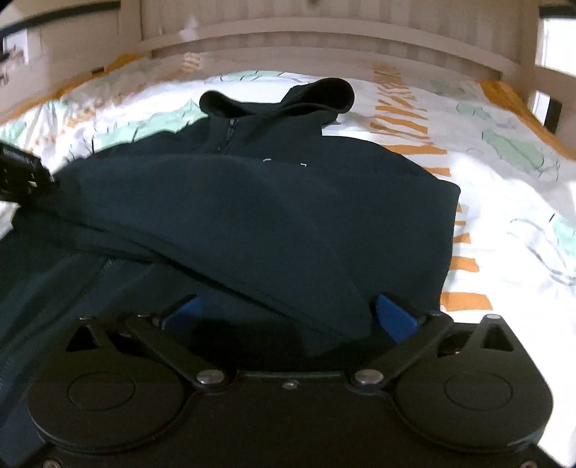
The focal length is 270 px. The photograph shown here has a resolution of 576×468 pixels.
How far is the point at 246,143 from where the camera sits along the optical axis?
0.910 ft

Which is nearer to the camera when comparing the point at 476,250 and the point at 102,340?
the point at 102,340

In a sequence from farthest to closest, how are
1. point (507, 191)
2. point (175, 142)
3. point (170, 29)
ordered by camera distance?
point (170, 29)
point (175, 142)
point (507, 191)

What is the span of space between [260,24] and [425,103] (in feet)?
2.608

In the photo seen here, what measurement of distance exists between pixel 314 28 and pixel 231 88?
57.0 centimetres

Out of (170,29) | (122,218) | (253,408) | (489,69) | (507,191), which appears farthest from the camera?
(170,29)

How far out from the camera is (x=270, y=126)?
0.297m

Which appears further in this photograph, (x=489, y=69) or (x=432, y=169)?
(x=489, y=69)

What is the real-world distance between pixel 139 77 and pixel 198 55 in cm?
29.1

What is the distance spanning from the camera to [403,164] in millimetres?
219

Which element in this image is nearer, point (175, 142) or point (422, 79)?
point (175, 142)

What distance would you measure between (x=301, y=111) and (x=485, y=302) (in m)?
0.306

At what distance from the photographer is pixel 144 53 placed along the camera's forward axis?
99.0 cm

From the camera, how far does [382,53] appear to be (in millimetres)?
812

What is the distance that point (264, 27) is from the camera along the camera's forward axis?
0.843 meters

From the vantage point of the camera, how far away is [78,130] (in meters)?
0.462

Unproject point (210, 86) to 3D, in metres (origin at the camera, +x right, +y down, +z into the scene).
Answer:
(-0.217, -0.399, 0.602)

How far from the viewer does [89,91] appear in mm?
643

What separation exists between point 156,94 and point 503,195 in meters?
0.854

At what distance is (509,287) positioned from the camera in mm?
127

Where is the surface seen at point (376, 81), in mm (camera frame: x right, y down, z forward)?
(236, -447, 644)

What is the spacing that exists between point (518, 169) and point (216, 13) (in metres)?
1.267

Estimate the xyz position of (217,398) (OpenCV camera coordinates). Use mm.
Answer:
(-17, 35, 50)
